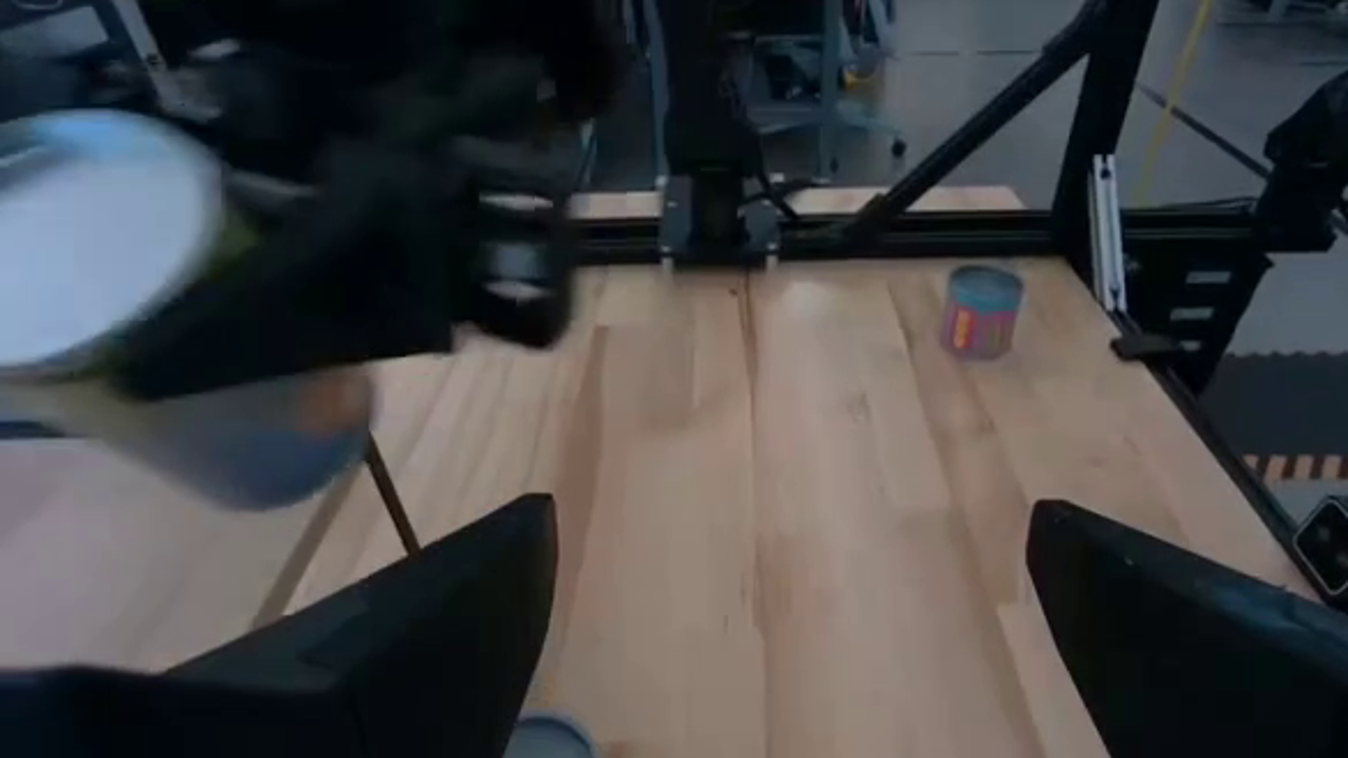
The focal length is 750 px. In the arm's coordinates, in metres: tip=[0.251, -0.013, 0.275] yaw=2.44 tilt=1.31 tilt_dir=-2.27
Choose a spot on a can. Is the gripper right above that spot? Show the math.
Can: at (120, 222)
Where the gripper would land: below the image
Error right in the image ≈ -0.146 m
Error up in the image ≈ 0.077 m
Image right, in the arm's axes = (cos(yaw), sin(yaw)) = (cos(2.44), sin(2.44)) = (-0.764, 0.645)
Image up, in the arm's axes = (-sin(yaw), cos(yaw)) = (-0.645, -0.764)
Move = error right × image right + error up × image up = -0.146 × (-0.764, 0.645) + 0.077 × (-0.645, -0.764) = (0.062, -0.153) m
Goal = tip + move = (0.251, -0.013) + (0.062, -0.153) = (0.313, -0.166) m
Length of the move = √(0.062² + (-0.153)²) = 0.165 m
Lined up (within 0.02 m)? 0.165 ≥ 0.02, so no
